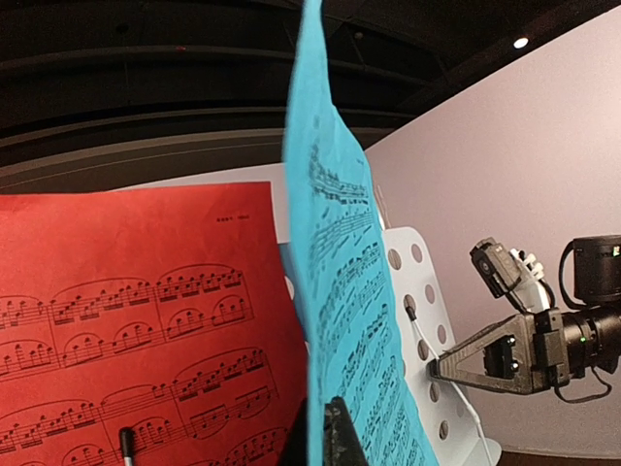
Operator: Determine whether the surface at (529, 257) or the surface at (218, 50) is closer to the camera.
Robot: Looks like the surface at (529, 257).
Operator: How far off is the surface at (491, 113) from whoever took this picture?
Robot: Approximately 61.8 centimeters.
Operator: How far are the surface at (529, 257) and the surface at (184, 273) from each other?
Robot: The distance is about 26.9 centimeters.
